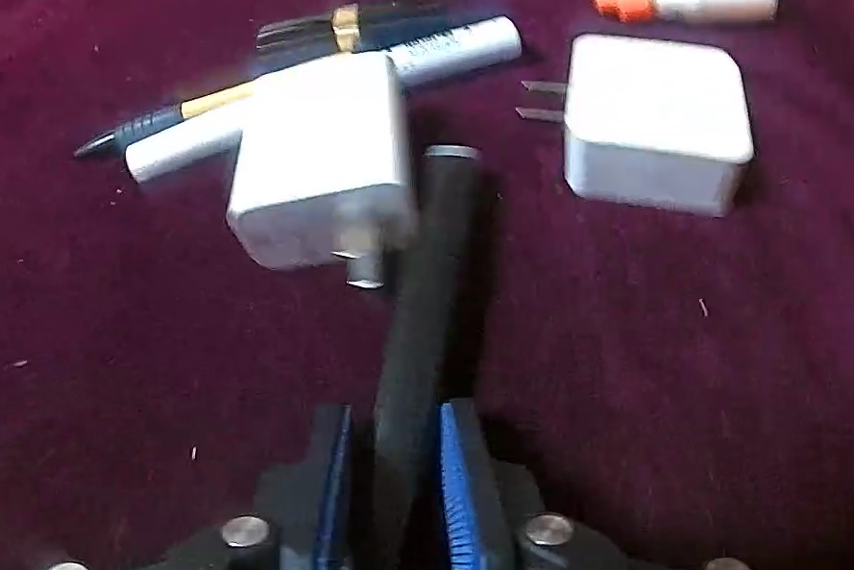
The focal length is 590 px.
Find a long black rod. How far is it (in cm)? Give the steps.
Location: (433, 250)
Opposite edges: (384, 360), (444, 372)
Size in the image = √((444 - 384)² + (372 - 360)²) = 61 px
Real size ≈ 1.4 cm
Depth = focal length × real size / size in the image = 590 × 1.4 / 61 = 13.5 cm
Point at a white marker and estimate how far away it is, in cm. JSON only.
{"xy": [452, 48], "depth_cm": 18.5}
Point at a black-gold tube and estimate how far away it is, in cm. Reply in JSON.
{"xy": [366, 19], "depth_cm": 19.9}
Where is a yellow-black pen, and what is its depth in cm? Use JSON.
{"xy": [164, 120], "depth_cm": 20.5}
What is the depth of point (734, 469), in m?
0.11
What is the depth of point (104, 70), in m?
0.26
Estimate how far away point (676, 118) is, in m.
0.14
